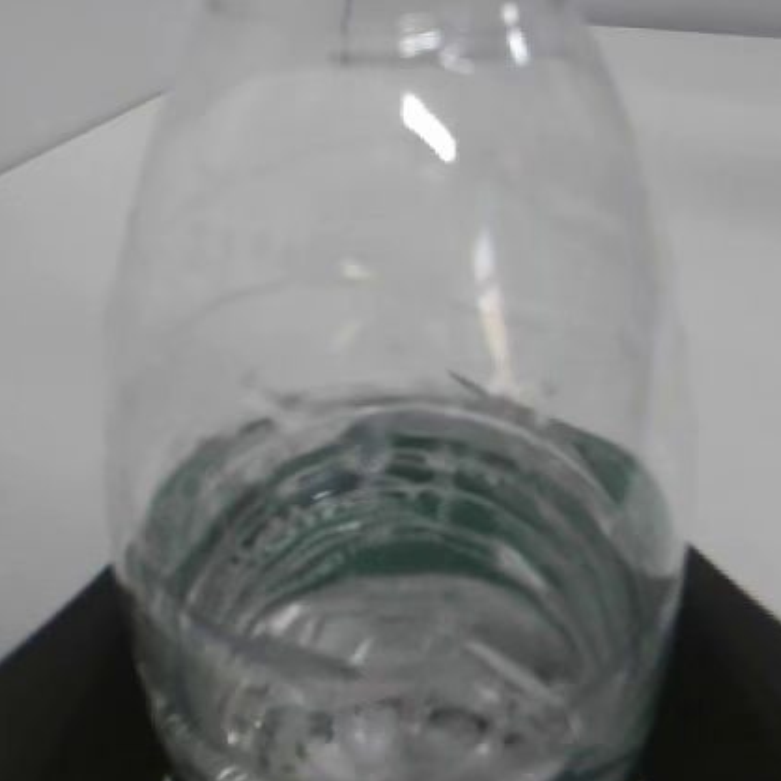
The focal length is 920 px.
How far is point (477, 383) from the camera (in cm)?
27.3
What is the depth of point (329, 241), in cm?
34.9
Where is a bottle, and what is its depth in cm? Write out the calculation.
Position in the image: (296, 359)
Edge pixels: (111, 355), (677, 355)
Size in pixels = 677 − 111 = 566 px
True size ≈ 18.0 cm
Distance from the camera = focal length × true size ÷ size in pixels = 920 × 18.0 ÷ 566 = 29.3 cm
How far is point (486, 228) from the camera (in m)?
0.36
